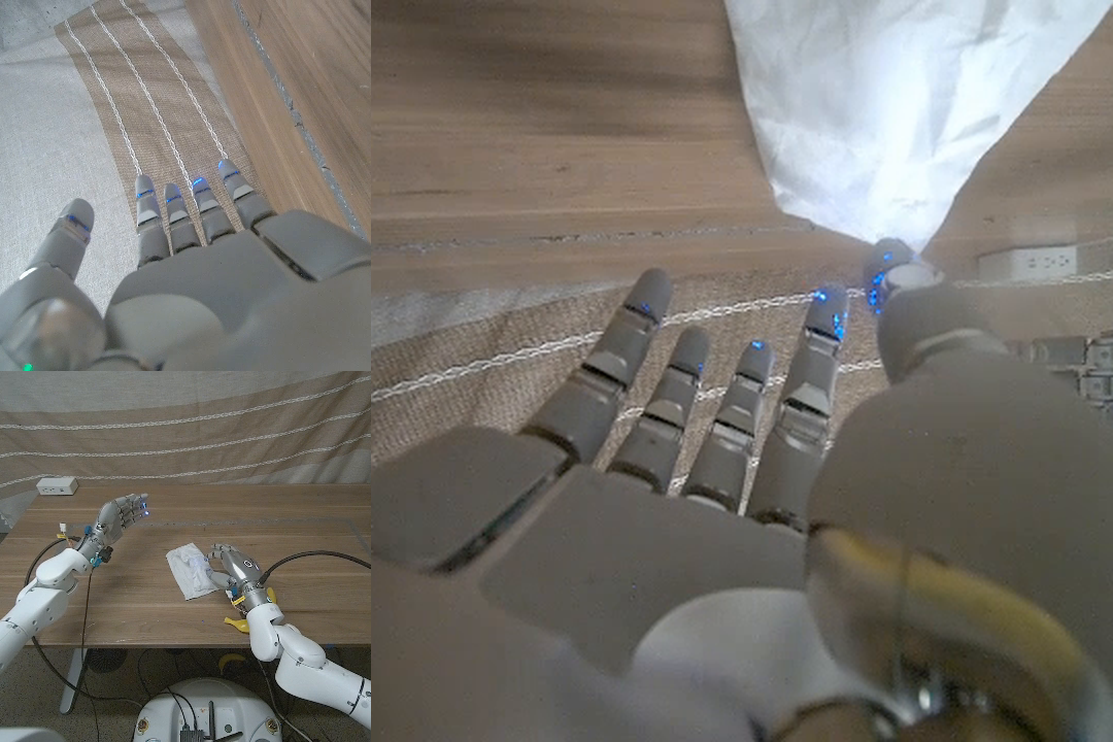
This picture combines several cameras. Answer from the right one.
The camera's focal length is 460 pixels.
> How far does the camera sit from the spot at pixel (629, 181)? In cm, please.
26.2 centimeters
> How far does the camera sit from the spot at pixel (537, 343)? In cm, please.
61.9 centimeters
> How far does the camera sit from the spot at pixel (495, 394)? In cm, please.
60.9 centimeters
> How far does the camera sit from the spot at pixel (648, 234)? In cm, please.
38.5 centimeters
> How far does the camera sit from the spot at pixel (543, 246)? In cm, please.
39.3 centimeters
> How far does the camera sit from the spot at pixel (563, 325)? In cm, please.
62.6 centimeters
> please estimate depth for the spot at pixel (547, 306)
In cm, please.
62.1 centimeters
